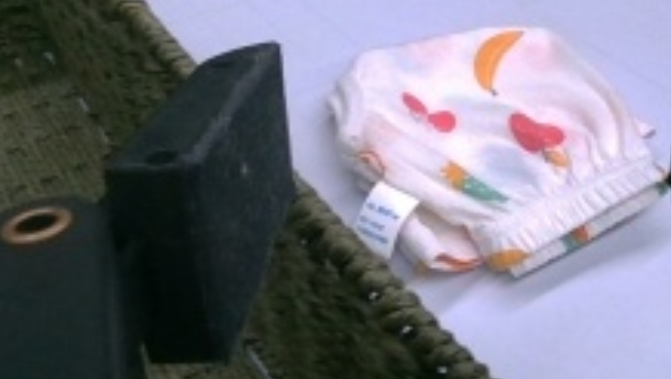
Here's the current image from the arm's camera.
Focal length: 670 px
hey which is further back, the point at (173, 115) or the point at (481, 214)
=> The point at (481, 214).
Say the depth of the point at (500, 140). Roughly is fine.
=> 12 inches.
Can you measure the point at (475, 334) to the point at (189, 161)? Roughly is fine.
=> 8 inches.
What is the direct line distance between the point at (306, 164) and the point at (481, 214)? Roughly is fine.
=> 4 inches.
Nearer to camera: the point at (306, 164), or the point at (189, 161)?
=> The point at (189, 161).
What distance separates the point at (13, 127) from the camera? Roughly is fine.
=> 13 inches.
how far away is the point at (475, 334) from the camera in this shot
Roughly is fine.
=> 10 inches.
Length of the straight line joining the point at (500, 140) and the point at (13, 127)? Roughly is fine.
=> 9 inches.
